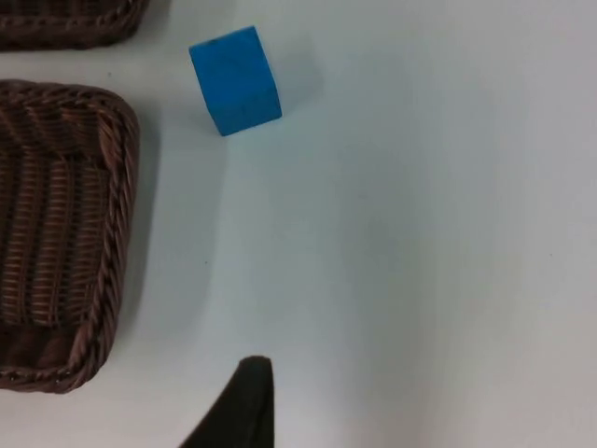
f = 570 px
Question: What is the camera-frame offset (left/right, up/down, forward/back) of the blue cube at [235, 78] relative to the basket at [69, 137]?
[A] left by 12 cm; up by 4 cm; back by 2 cm
[B] right by 12 cm; down by 4 cm; back by 2 cm
[C] left by 12 cm; down by 4 cm; back by 2 cm
[D] right by 12 cm; up by 4 cm; back by 2 cm
Answer: [D] right by 12 cm; up by 4 cm; back by 2 cm

Question: Is the blue cube at [235, 78] less than 10 cm wide?
[A] Yes
[B] No
Answer: [A] Yes

